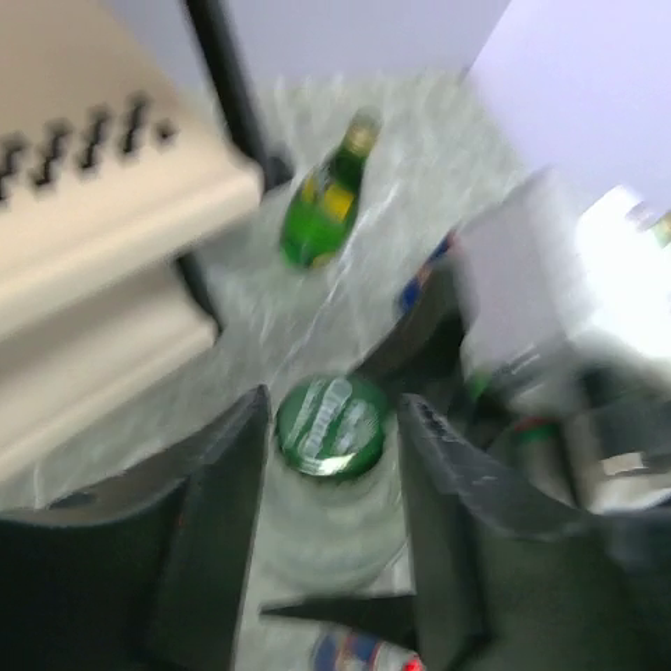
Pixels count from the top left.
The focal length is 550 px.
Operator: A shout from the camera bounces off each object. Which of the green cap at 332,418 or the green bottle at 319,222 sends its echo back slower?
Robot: The green bottle
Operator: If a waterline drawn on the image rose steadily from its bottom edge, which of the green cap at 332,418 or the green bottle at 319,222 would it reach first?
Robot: The green cap
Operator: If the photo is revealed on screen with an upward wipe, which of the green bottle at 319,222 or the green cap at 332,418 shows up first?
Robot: The green cap
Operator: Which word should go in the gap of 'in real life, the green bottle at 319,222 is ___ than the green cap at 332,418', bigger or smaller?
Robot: Bigger
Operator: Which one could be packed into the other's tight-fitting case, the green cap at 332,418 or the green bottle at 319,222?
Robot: The green cap
